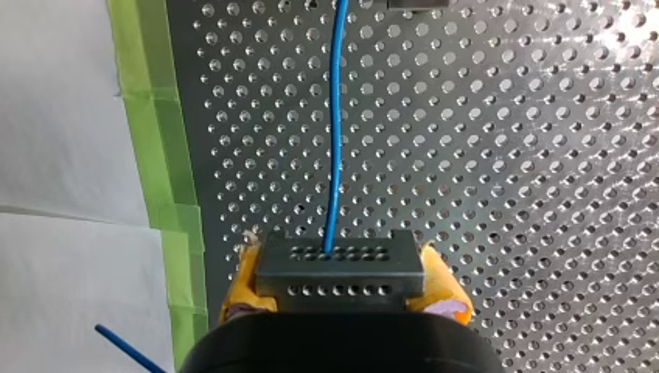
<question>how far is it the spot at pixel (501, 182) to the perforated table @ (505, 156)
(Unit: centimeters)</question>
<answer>2.1</answer>
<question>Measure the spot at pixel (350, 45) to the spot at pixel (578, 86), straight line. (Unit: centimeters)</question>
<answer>16.4</answer>
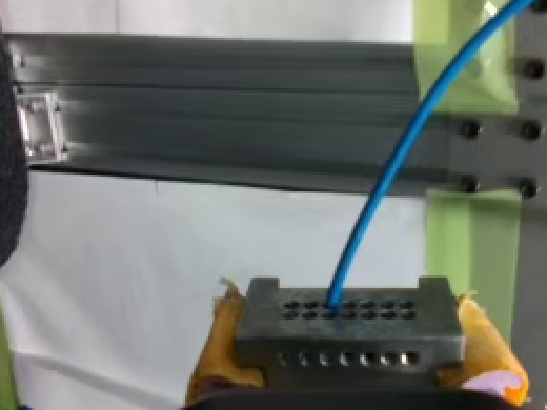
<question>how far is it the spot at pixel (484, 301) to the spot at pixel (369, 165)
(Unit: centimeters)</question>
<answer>10.0</answer>
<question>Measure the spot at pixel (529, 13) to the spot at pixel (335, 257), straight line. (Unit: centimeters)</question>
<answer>17.2</answer>
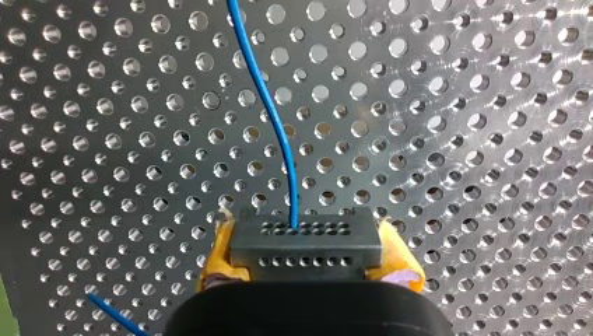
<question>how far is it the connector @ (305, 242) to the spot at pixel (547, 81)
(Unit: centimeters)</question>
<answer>17.0</answer>
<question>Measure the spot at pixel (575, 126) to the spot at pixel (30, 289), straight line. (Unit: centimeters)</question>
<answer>34.7</answer>
